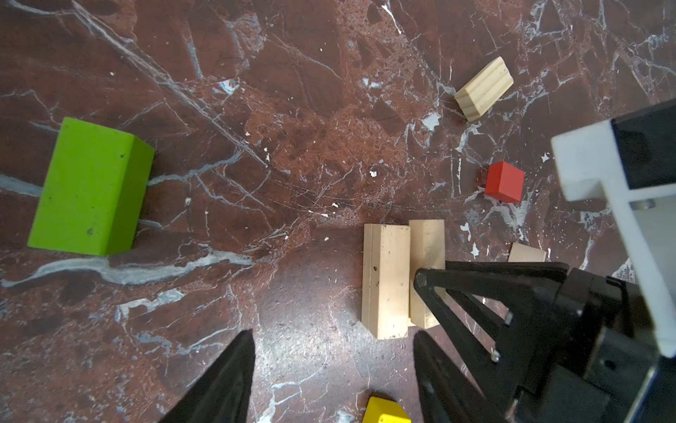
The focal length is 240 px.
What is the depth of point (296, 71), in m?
0.183
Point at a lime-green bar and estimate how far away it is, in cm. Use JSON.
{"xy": [85, 221], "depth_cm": 11.9}
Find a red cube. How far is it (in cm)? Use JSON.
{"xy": [505, 177], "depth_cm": 22.9}
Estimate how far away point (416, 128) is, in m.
0.216
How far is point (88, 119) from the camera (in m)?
0.143
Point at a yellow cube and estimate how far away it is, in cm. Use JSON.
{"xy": [383, 407], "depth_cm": 18.3}
